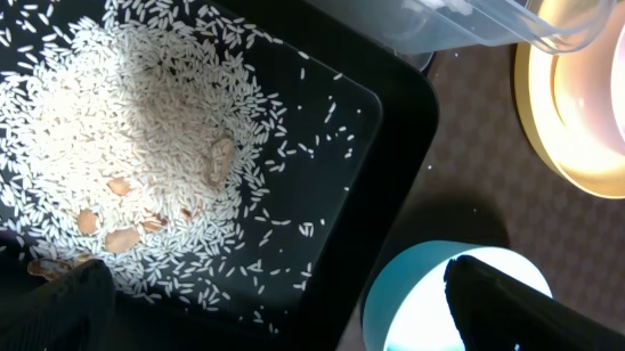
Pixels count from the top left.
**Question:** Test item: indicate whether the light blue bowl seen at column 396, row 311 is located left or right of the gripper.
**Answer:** Should be right.

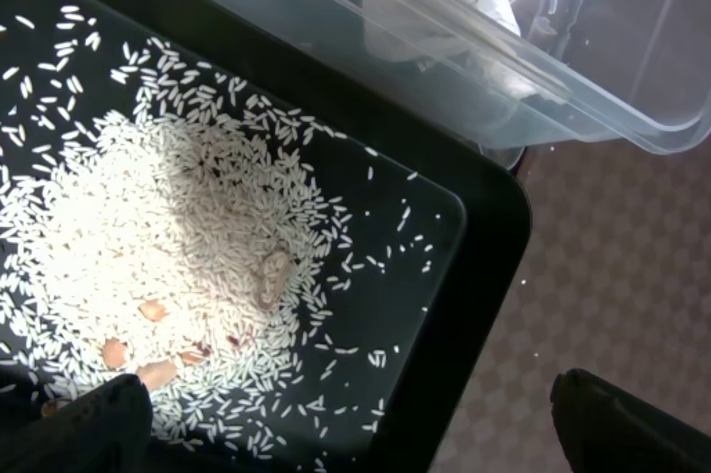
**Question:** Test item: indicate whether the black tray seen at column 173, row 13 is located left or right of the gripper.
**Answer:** Should be left.

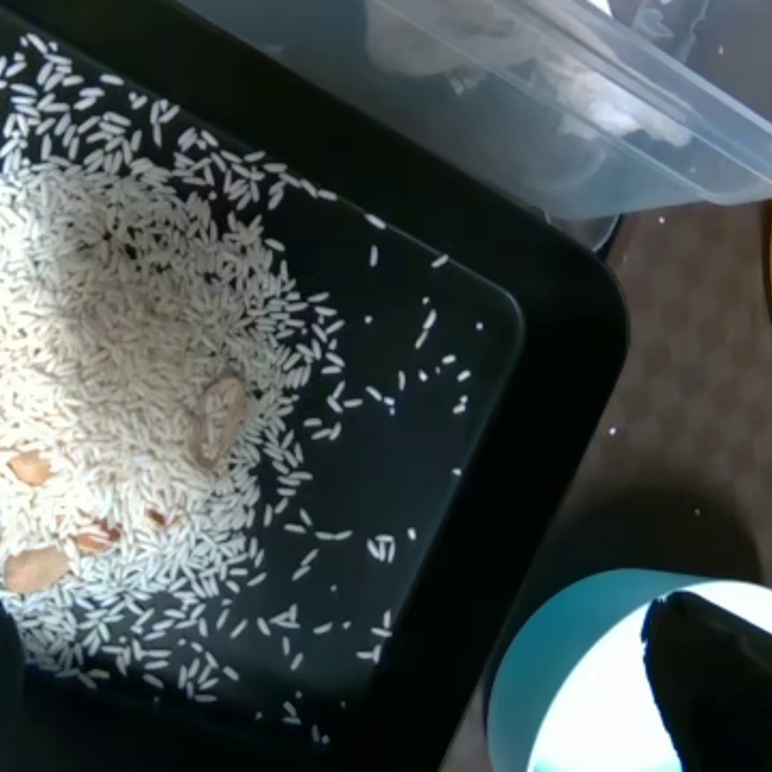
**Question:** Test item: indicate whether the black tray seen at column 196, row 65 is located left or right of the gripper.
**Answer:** Should be left.

